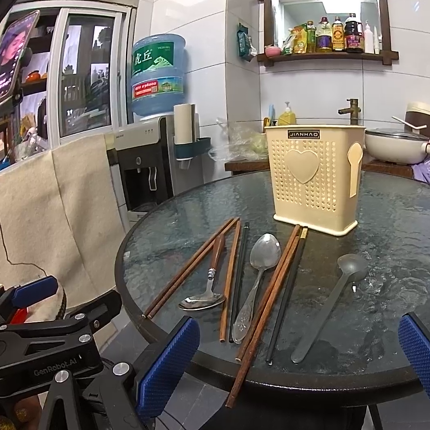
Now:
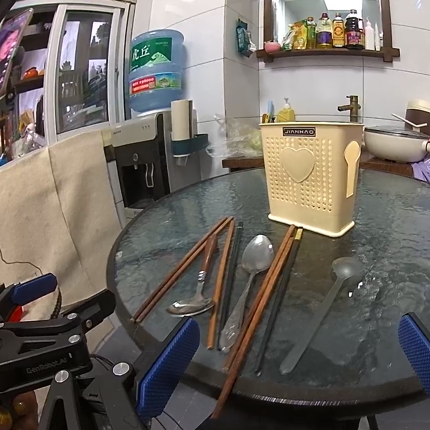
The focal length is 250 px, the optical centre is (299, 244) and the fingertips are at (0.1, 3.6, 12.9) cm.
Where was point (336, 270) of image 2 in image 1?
[342, 267]
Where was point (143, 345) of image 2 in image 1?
[155, 340]
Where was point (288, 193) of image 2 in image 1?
[293, 194]
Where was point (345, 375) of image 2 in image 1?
[353, 363]
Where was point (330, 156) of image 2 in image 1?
[333, 158]
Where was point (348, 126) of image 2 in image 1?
[350, 128]
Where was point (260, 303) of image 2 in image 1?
[270, 298]
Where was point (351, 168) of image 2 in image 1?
[354, 169]
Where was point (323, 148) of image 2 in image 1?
[327, 150]
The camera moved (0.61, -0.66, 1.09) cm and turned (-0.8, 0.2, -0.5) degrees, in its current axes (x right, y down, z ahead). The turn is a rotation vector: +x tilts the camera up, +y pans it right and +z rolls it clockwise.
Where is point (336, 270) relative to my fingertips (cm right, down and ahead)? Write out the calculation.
Same point in image 1: (342, 267)
Lens distortion: small
Without the rotation = (342, 267) rotated by (0.8, -0.2, 0.5) degrees = (341, 264)
Shift in y = 264 - 270 = -6 px, too small to triangulate
Estimated depth ~ 27.3 cm
Right of the camera = (x - centre x) * depth / focal length = (336 - 299) * 27.3 / 250 = 4.0 cm
Down from the camera = (y - centre y) * depth / focal length = (270 - 244) * 27.3 / 250 = 2.8 cm
From the fingertips = (right, down, depth) - fingertips = (4.0, 2.8, 27.3) - (0.1, 3.6, 12.9) = (3.9, -0.8, 14.4) cm
Between the fingers? no
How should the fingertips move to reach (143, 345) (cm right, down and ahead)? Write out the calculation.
Same point in image 1: (155, 340)
Lens distortion: too large to triangulate
Estimated depth ~ 17.0 cm
Right of the camera ~ -13.4 cm
Down from the camera ~ 8.6 cm
From the fingertips = (right, down, depth) - fingertips = (-13.4, 8.6, 17.0) - (0.1, 3.6, 12.9) = (-13.5, 5.0, 4.1) cm
Between the fingers? no
